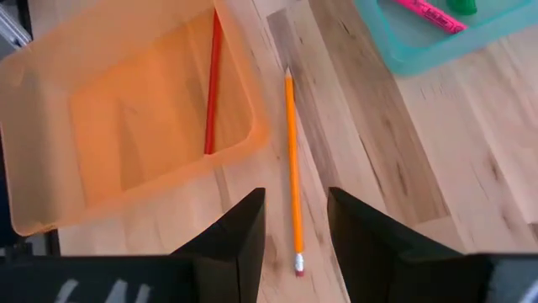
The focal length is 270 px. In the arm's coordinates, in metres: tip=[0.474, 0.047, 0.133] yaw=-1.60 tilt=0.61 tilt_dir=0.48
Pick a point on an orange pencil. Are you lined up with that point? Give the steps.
Orange pencil: pixel (293, 202)
Going straight down, the gripper lands at: (337, 198)
Gap right in the picture ~ -0.038 m
Gap up in the picture ~ -0.003 m
Picture right, in the arm's axes = (cos(yaw), sin(yaw)) = (cos(-1.60), sin(-1.60)) = (-0.029, -1.000)
Picture up, in the arm's axes = (-sin(yaw), cos(yaw)) = (1.000, -0.029)
Move = gap right * picture right + gap up * picture up = -0.038 * (-0.029, -1.000) + (-0.003) * (1.000, -0.029) = (-0.002, 0.038) m
Goal = tip + move = (0.474, 0.047) + (-0.002, 0.038) = (0.472, 0.085) m
Length of the move = sqrt((-0.002)**2 + 0.038**2) = 0.038 m
Lined up (within 0.02 m)? 0.038 >= 0.02, so no
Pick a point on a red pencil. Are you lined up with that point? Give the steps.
Red pencil: pixel (211, 80)
Going straight down, the gripper lands at: (337, 198)
Gap right in the picture ~ -0.124 m
Gap up in the picture ~ 0.120 m
Picture right, in the arm's axes = (cos(yaw), sin(yaw)) = (cos(-1.60), sin(-1.60)) = (-0.029, -1.000)
Picture up, in the arm's axes = (-sin(yaw), cos(yaw)) = (1.000, -0.029)
Move = gap right * picture right + gap up * picture up = -0.124 * (-0.029, -1.000) + 0.120 * (1.000, -0.029) = (0.124, 0.121) m
Goal = tip + move = (0.474, 0.047) + (0.124, 0.121) = (0.598, 0.168) m
Length of the move = sqrt(0.124**2 + 0.121**2) = 0.173 m
Lined up (within 0.02 m)? 0.173 >= 0.02, so no
